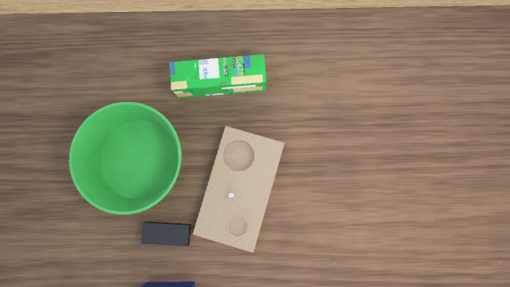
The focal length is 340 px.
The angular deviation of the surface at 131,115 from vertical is 13 deg.
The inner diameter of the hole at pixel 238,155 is 44 millimetres.
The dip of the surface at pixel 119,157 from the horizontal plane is 0 deg.
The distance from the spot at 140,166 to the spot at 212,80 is 161 millimetres.
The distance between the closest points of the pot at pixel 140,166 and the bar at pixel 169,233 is 27 millimetres.
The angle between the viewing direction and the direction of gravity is 6 deg.
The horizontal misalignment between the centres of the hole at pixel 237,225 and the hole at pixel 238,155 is 97 millimetres.
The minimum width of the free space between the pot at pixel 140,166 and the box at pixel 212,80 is 35 millimetres.
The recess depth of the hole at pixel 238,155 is 7 millimetres.
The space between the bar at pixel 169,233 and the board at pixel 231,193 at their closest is 6 millimetres.
